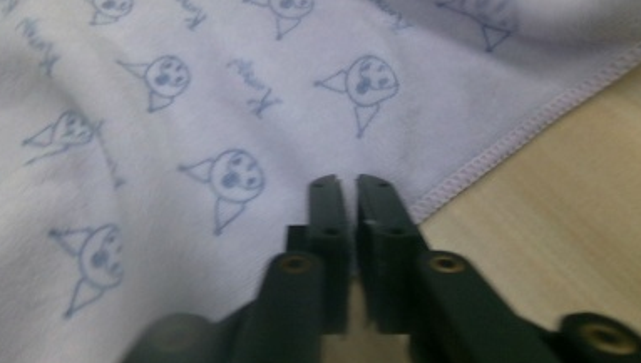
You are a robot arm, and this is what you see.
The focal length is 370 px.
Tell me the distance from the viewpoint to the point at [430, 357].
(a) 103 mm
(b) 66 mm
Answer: b
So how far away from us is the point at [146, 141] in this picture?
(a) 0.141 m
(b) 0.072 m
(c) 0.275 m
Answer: a
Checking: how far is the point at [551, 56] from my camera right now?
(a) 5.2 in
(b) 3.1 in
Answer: a
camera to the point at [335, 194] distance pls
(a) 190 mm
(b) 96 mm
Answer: b
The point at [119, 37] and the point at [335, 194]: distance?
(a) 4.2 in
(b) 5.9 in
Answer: b
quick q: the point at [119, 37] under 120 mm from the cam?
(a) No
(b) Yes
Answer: a
